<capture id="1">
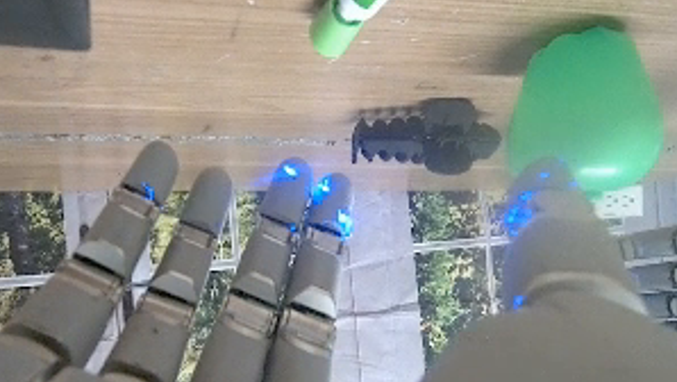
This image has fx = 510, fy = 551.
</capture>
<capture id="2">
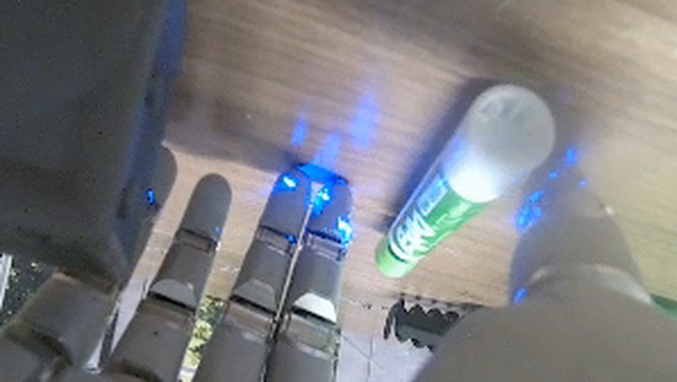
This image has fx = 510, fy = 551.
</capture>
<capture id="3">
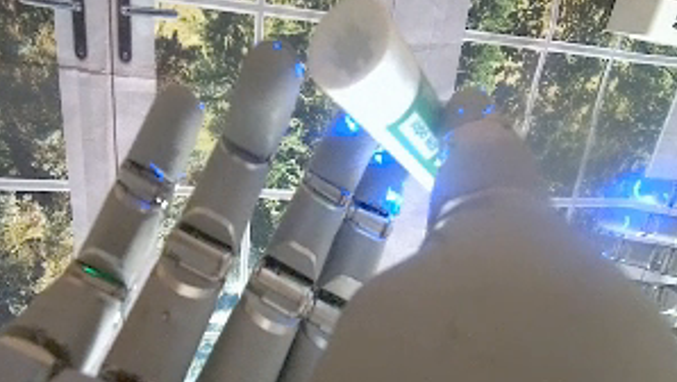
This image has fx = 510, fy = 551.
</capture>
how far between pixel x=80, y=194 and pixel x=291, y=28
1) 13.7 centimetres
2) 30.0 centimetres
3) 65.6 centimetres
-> 2)
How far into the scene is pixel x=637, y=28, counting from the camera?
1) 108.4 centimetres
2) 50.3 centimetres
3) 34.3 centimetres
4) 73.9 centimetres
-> 4)
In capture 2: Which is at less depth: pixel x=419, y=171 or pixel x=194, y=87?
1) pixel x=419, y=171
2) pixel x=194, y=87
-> 2)
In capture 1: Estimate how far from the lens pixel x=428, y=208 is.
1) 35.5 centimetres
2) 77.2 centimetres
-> 2)
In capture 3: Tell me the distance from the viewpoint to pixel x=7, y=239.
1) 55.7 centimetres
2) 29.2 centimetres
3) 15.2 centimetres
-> 1)
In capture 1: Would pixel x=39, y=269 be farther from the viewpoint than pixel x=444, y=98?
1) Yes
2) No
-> 1)
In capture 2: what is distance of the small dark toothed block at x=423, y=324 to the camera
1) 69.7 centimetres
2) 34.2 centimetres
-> 2)
